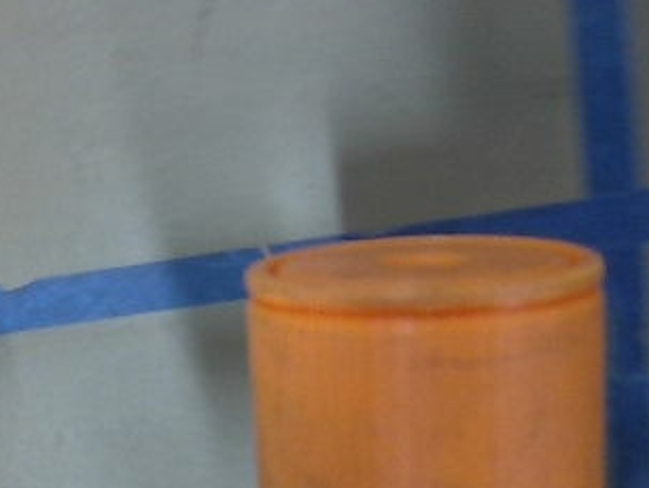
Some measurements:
what is distance of the spot at pixel (x=236, y=88) to the camera
[metres] 0.190 m
Depth reading at the spot at pixel (x=134, y=298) (metres)? 0.199 m
What distance is the spot at pixel (x=321, y=329) from the camera at (metres)? 0.121 m
I need to know: is the spot at pixel (x=249, y=49) over 0.13 m from the camera? (yes/no) yes
Compute the depth of the spot at pixel (x=618, y=124) in camera coordinates. [metres] 0.184 m
So how far is the spot at pixel (x=168, y=414) from the spot at pixel (x=64, y=109) (metres)? 0.064 m
